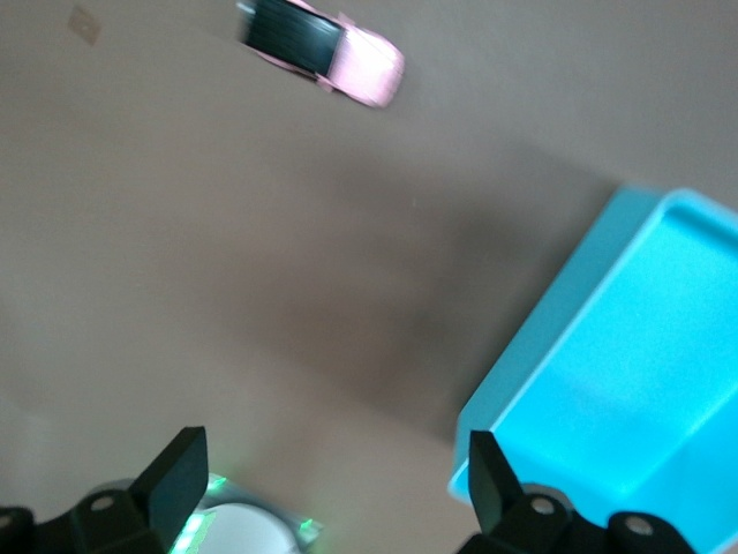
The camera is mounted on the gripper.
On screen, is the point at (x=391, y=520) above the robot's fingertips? no
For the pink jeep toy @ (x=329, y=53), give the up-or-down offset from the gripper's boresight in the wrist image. up 23 cm
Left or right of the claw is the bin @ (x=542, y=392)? right
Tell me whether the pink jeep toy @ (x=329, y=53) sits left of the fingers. yes
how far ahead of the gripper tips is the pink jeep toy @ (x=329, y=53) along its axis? 25 cm
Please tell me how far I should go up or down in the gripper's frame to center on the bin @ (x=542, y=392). down 10 cm
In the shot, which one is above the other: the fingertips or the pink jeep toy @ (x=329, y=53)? the pink jeep toy @ (x=329, y=53)
